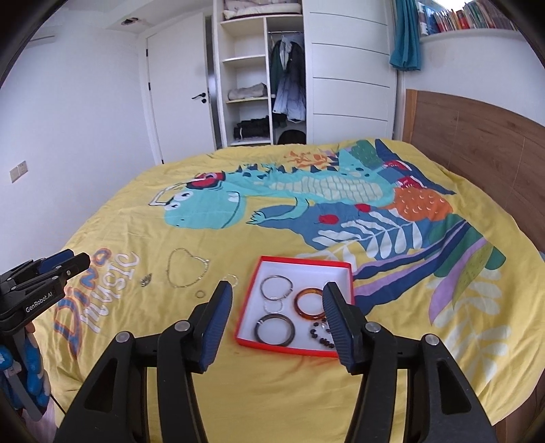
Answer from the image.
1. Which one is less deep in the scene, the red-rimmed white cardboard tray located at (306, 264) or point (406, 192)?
the red-rimmed white cardboard tray located at (306, 264)
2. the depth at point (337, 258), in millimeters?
roughly 489 mm
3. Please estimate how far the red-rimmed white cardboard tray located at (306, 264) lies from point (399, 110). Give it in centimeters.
roughly 165.5 cm
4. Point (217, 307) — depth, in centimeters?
roughly 9.0 cm
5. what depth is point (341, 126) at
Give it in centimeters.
roughly 145.7 cm
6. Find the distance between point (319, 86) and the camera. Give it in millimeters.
roughly 1276 mm
